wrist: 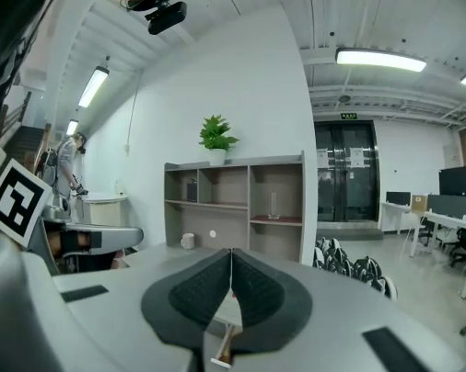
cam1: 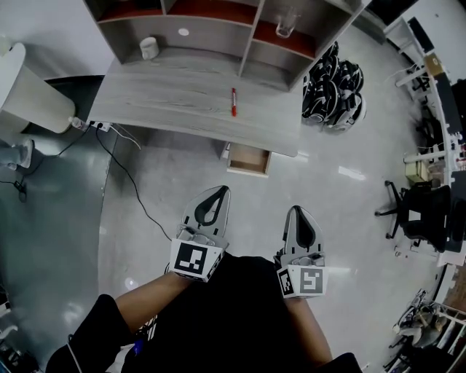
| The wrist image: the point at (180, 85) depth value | 1071 millimetres |
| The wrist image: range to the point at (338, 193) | 2768 millimetres |
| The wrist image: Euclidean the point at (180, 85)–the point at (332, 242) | 2551 millimetres |
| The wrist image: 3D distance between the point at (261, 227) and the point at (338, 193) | 3034 millimetres |
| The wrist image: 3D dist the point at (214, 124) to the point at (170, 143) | 587 millimetres |
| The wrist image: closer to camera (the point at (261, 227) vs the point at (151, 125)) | the point at (261, 227) |
